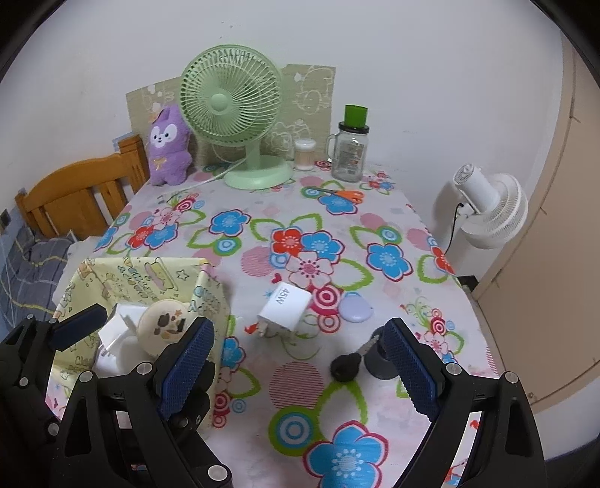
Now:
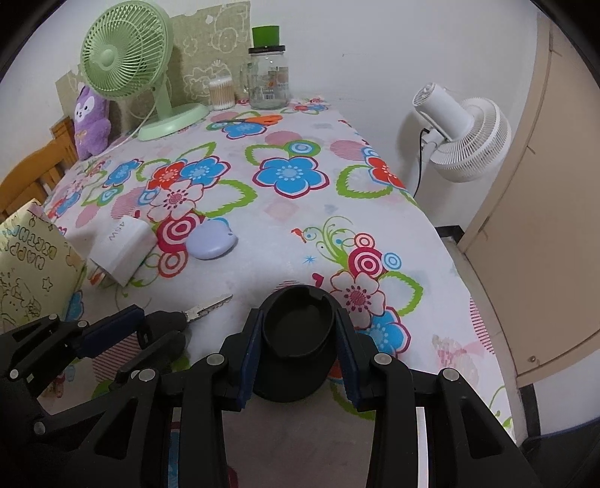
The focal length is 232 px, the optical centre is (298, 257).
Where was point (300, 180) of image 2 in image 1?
[396, 266]
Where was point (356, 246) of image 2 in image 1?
[433, 316]
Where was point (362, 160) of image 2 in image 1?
[428, 250]
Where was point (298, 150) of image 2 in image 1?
[388, 237]
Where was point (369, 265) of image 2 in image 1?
[440, 328]
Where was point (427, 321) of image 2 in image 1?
[466, 357]
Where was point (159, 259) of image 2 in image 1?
[317, 319]
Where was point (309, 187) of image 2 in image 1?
[403, 273]
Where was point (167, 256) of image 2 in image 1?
[323, 318]
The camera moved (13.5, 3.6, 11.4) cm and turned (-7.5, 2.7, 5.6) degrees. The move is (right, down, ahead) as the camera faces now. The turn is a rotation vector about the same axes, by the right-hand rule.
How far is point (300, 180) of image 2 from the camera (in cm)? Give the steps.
In image 1: (396, 266)
Lens distortion: too large to triangulate
Depth by eye ≈ 23.4 cm
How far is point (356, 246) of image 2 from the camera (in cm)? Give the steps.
In image 1: (433, 316)
Lens distortion: too large to triangulate
Depth by eye ≈ 17.9 cm
